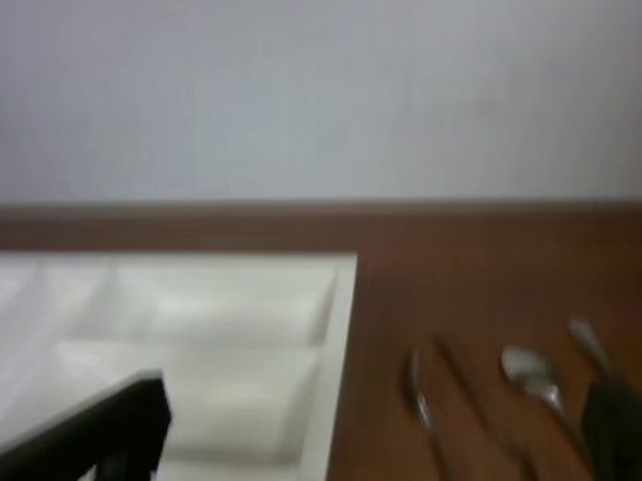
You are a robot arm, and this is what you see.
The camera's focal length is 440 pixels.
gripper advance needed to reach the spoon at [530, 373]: 23.2 centimetres
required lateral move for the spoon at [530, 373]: Right
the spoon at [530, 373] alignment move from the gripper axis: 14.2 centimetres to the right and 20.0 centimetres down
